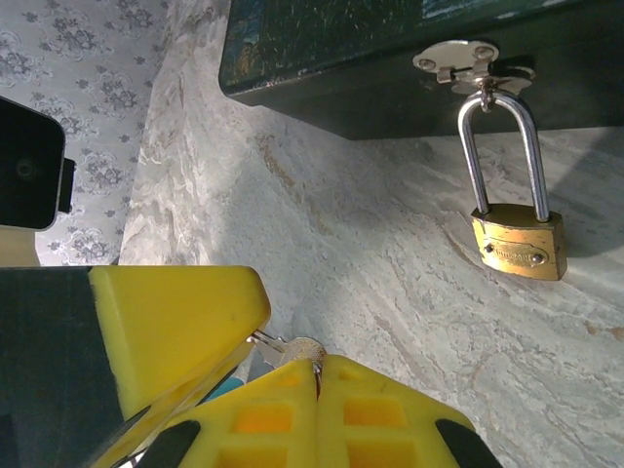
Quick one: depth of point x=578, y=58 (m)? 0.094 metres
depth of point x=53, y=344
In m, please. 0.086 metres
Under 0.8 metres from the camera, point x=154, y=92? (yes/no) yes
